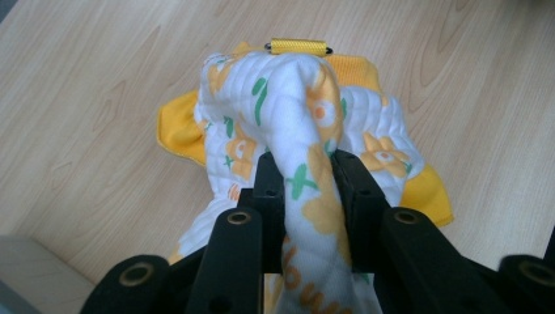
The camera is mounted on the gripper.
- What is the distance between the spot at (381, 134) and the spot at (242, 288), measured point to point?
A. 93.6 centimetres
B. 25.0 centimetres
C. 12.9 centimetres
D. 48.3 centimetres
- C.
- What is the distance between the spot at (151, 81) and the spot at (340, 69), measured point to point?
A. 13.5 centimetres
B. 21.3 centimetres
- B.
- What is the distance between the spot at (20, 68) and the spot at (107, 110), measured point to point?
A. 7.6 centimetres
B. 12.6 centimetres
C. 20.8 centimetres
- B.
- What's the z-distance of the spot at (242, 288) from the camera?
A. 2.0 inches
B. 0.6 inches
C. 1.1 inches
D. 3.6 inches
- A.
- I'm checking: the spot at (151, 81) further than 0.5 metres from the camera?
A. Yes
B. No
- B.
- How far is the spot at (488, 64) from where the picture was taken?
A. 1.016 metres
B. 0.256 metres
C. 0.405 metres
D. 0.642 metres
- B.
